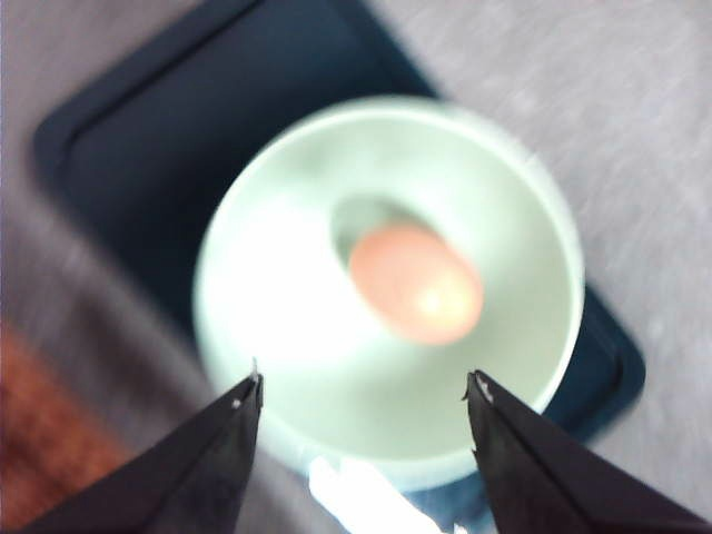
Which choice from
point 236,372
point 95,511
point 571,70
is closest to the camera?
point 95,511

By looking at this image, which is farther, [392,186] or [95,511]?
[392,186]

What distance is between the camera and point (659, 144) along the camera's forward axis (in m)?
0.259

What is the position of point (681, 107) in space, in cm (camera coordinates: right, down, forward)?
(16.0, -8.2, 26.1)

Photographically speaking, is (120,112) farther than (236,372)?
Yes

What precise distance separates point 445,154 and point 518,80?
0.084 m

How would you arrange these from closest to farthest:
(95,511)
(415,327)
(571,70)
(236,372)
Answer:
1. (95,511)
2. (236,372)
3. (415,327)
4. (571,70)

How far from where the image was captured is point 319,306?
229 mm

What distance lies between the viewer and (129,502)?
75 mm

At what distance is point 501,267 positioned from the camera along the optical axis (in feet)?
0.699

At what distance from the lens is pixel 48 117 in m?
0.212

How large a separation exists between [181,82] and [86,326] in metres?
0.112

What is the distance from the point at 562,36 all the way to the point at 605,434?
0.201 m

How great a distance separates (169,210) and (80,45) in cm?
8.1

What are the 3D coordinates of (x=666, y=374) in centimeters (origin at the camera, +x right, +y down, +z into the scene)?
(15.3, 5.6, 26.2)

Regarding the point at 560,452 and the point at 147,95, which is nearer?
the point at 560,452

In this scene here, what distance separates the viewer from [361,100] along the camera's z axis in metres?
0.234

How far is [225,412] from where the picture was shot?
105 mm

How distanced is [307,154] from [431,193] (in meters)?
0.060

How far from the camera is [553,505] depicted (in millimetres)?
81

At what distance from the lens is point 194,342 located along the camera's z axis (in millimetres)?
223

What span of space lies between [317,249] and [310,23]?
0.336 ft

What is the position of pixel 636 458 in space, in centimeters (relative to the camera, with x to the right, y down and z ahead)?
(13.7, 9.9, 26.2)
